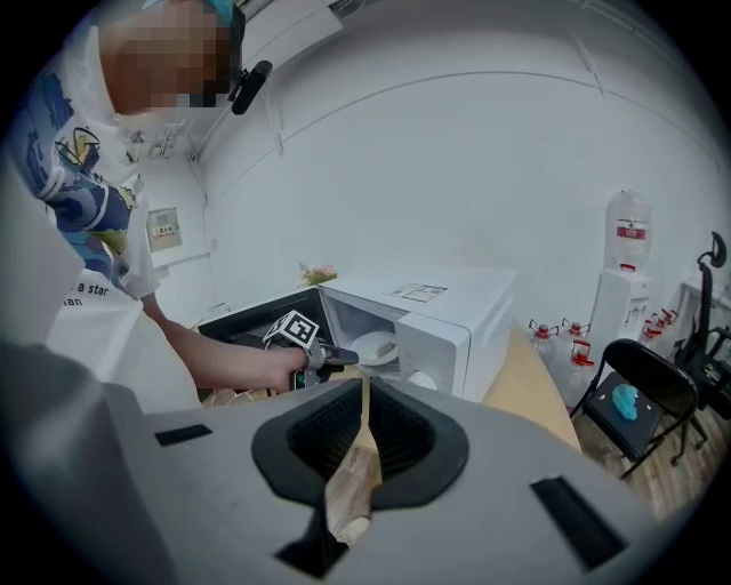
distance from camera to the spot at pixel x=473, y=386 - 0.207 m.
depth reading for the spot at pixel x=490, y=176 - 0.687 m.
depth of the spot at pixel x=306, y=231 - 1.337 m.
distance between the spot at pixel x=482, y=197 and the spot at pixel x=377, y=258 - 0.736 m.
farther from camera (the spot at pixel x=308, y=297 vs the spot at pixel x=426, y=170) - The spot at pixel x=426, y=170.
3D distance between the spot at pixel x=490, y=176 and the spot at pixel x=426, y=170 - 0.346 m.
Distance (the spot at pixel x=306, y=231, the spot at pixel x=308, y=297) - 1.056 m.
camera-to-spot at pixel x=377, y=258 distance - 1.168 m.
